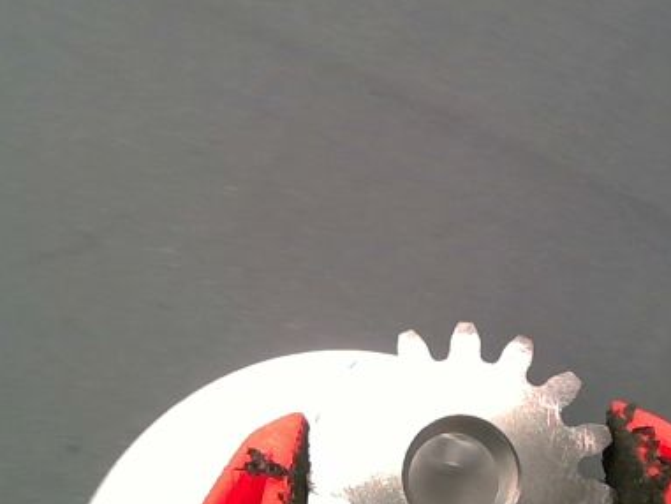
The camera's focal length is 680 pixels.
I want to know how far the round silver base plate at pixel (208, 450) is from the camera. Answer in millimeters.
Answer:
173
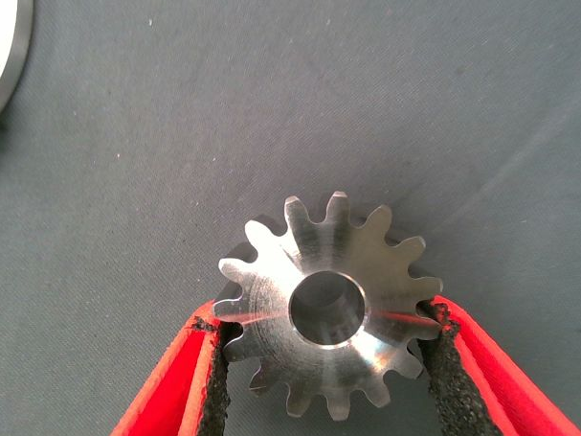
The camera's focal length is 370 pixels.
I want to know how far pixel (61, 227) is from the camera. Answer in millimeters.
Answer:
130
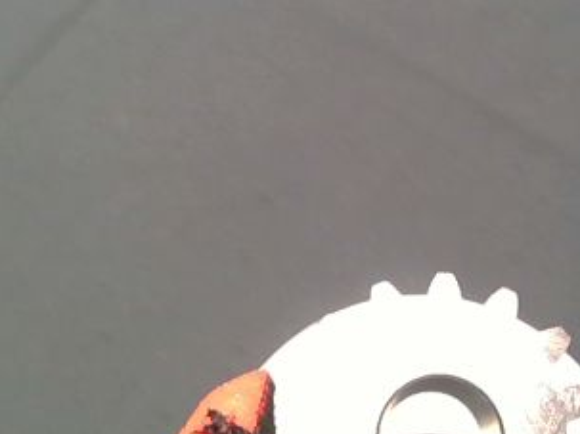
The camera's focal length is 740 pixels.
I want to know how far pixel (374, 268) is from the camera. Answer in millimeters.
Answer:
267
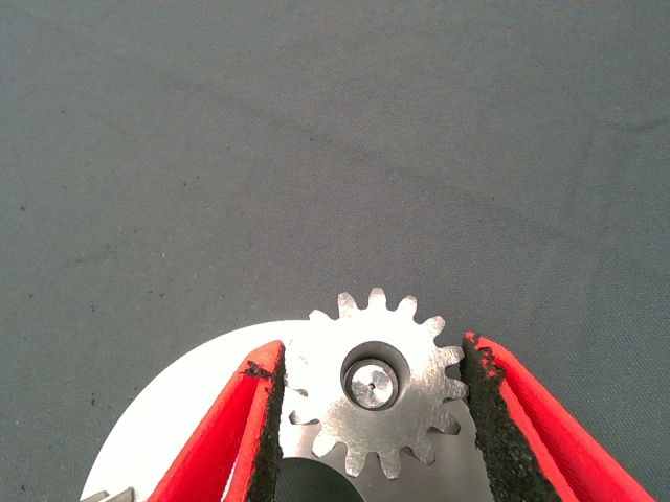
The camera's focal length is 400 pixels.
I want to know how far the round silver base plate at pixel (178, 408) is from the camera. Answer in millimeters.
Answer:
135
